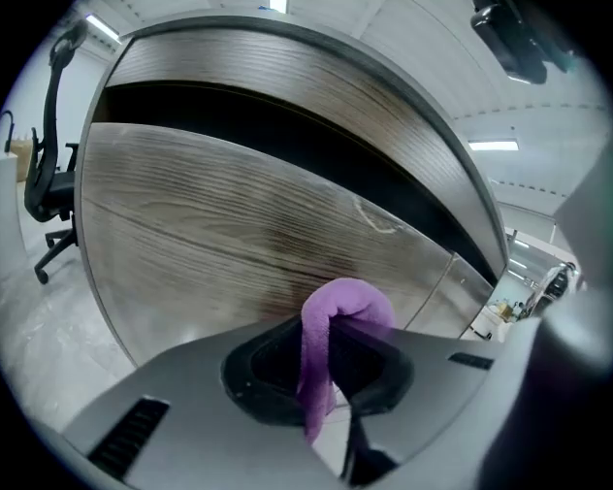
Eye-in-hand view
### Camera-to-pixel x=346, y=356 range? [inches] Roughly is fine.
roughly 3 in

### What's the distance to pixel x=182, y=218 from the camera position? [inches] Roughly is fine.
roughly 3 in

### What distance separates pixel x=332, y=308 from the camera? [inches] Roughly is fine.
roughly 4 in

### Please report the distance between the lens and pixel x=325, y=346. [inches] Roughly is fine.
roughly 3 in

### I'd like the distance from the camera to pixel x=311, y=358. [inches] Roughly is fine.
roughly 3 in

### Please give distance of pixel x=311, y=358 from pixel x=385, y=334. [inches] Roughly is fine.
roughly 2 in

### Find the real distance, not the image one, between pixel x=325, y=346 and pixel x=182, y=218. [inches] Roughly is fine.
roughly 5 in

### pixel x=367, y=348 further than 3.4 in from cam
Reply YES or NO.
NO

